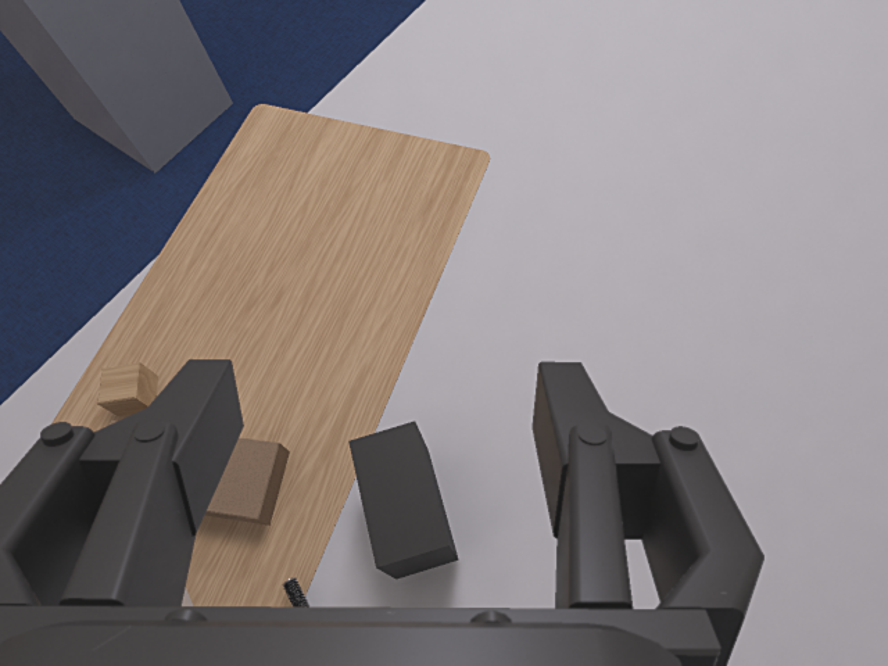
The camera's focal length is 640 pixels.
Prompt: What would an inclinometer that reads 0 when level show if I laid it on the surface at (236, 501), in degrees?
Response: 0

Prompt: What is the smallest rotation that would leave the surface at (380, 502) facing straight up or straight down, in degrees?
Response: 0

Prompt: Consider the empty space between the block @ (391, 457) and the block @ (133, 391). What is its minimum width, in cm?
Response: 17

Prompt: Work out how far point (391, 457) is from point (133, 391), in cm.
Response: 21

